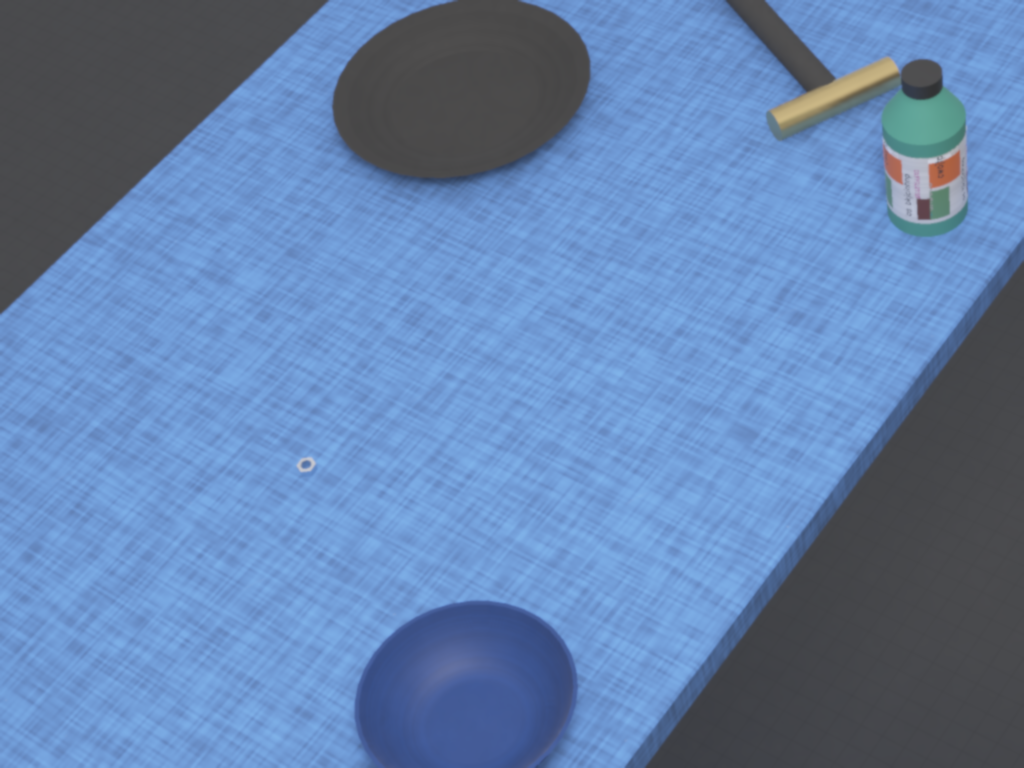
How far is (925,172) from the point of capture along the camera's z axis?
1625 millimetres

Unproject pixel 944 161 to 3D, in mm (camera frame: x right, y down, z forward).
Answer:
(319, -164, 1619)

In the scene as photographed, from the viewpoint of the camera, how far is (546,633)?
146.0 cm

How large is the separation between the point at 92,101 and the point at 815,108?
6.142 ft

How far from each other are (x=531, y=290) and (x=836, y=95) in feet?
0.971

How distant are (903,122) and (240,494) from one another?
561 mm

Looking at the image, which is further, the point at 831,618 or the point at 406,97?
the point at 831,618

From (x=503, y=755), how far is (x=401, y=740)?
0.228 feet

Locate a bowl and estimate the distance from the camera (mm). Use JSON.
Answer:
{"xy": [467, 690], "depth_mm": 1479}

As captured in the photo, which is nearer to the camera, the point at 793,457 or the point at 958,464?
the point at 793,457

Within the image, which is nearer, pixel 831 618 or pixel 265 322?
pixel 265 322

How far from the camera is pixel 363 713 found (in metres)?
1.445

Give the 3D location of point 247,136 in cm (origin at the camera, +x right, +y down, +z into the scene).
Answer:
(-22.8, -21.3, 189.0)

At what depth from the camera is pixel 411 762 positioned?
1.441m

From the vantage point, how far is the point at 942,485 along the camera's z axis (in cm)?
264.2

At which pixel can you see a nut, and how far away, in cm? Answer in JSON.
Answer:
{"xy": [307, 463], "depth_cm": 163.5}

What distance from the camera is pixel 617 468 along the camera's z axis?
1.585 metres

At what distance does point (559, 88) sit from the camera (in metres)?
1.843

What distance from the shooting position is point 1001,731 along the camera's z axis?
7.924 ft
